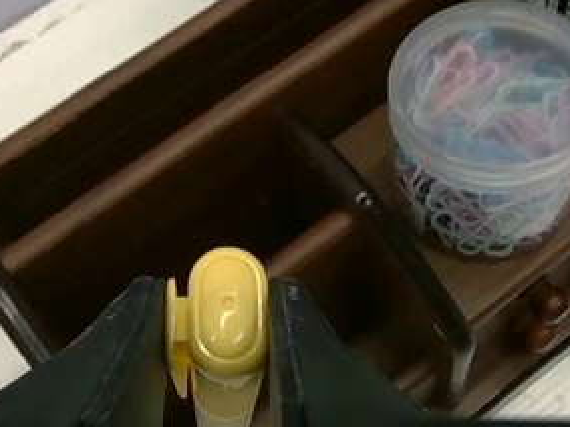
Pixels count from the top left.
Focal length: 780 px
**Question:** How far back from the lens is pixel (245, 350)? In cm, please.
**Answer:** ~12.9 cm

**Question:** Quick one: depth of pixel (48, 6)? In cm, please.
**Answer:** ~44.2 cm

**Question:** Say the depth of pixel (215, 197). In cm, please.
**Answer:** ~25.0 cm

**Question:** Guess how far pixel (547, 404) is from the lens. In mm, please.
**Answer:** ~306 mm

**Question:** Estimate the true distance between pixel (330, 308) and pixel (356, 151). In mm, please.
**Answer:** ~54 mm

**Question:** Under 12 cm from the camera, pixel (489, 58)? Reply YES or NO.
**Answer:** NO

